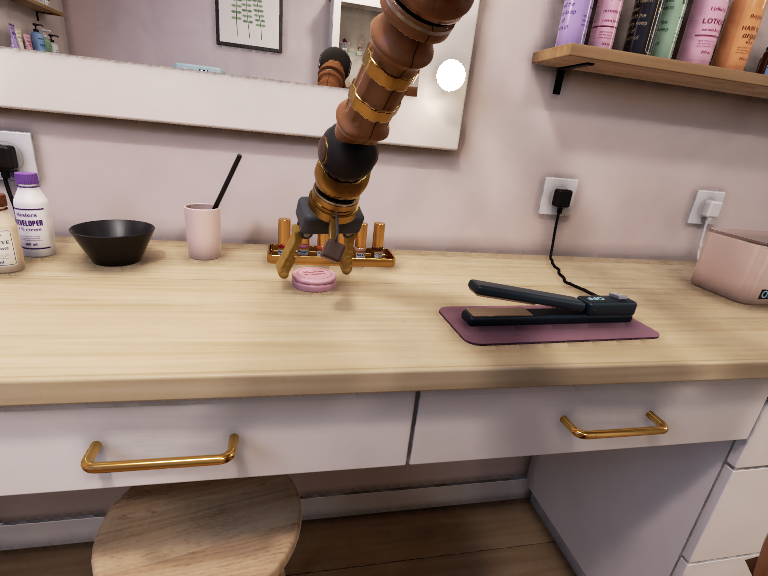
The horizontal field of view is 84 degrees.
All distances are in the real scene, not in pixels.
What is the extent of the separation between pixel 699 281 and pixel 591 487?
53.6 cm

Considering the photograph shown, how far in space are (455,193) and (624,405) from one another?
1.751 feet

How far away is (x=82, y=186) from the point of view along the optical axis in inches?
31.12

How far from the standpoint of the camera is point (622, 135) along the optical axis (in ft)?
3.181

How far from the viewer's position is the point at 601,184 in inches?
39.51

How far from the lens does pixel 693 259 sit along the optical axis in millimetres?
1139

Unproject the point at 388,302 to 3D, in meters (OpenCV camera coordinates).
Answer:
(0.007, 0.022, 0.662)

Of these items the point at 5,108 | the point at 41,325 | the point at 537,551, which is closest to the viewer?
the point at 41,325

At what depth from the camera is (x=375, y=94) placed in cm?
42.8

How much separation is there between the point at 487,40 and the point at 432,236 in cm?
40.0

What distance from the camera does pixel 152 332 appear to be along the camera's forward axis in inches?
19.86

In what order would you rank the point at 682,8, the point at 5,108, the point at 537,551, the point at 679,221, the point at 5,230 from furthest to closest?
the point at 537,551 > the point at 679,221 > the point at 682,8 > the point at 5,108 > the point at 5,230

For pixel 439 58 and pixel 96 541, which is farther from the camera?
pixel 439 58

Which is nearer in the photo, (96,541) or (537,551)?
(96,541)

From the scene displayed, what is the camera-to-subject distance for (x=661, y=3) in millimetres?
796

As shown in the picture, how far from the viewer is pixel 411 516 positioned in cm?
123.0

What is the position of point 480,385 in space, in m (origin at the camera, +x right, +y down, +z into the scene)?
(0.114, 0.116, 0.510)

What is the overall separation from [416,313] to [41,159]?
719 mm

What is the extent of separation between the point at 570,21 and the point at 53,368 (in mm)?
951

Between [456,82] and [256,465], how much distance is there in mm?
692

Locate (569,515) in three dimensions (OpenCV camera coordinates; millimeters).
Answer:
(480, 588, 1111)

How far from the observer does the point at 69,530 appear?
1.041 metres

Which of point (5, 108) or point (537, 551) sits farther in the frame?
point (537, 551)
